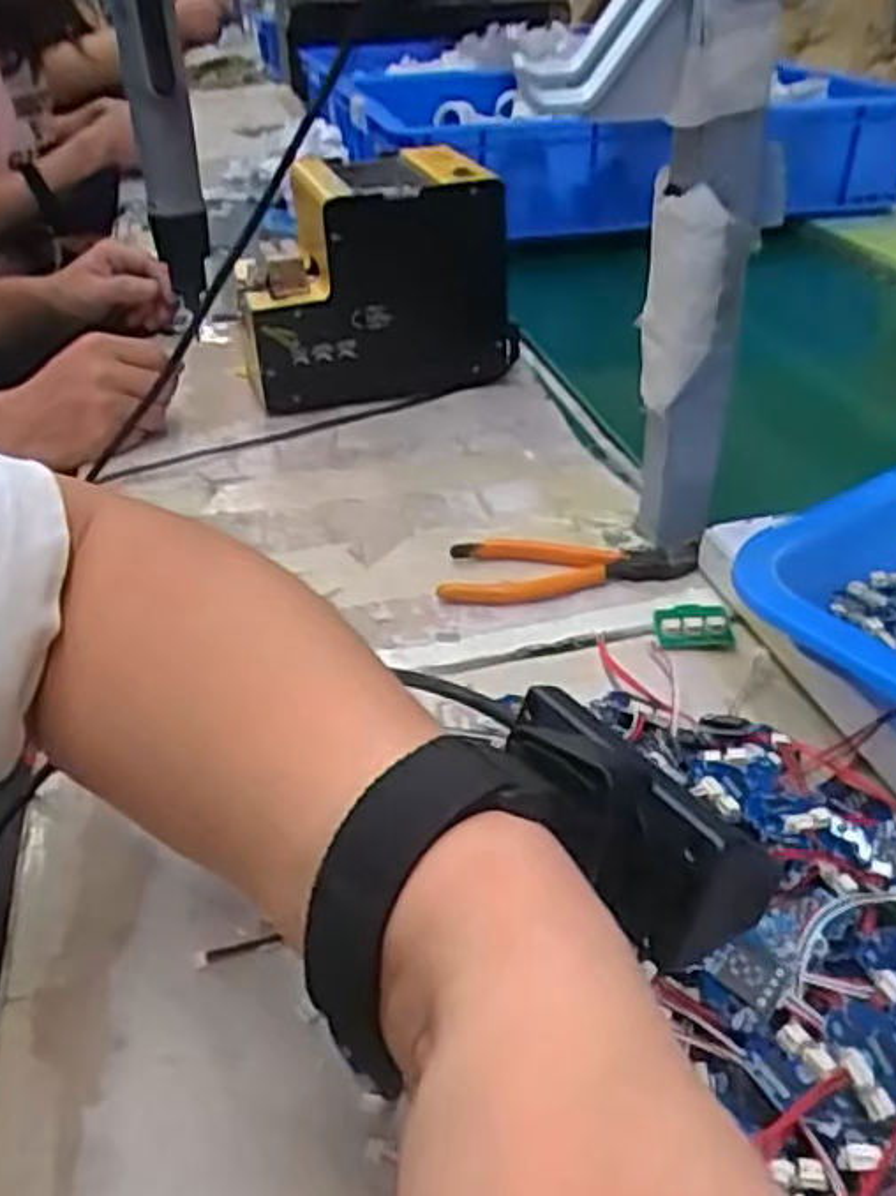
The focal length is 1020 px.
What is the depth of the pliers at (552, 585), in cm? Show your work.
Opposite edges: (451, 557), (697, 557)
True size parallel to the image plane ≈ 12.8 cm
Size in pixels = 697 - 451 = 246 px
Distance = focal length × true size / size in pixels = 1020 × 12.8 / 246 = 53.1 cm
